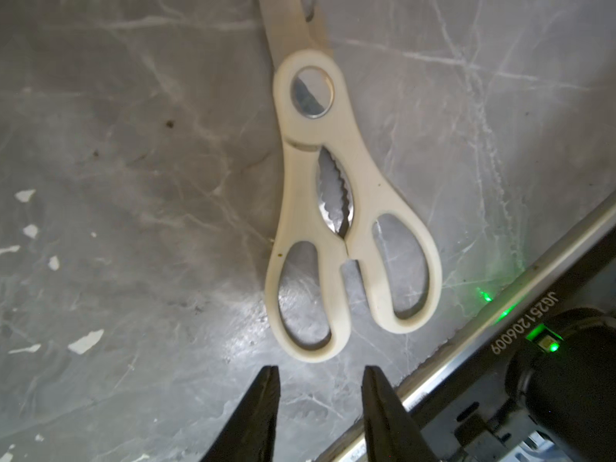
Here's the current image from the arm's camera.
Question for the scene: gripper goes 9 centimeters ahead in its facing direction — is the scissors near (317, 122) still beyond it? No
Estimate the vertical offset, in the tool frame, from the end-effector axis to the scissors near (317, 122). Up 7.9 centimeters
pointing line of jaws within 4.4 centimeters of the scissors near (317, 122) No
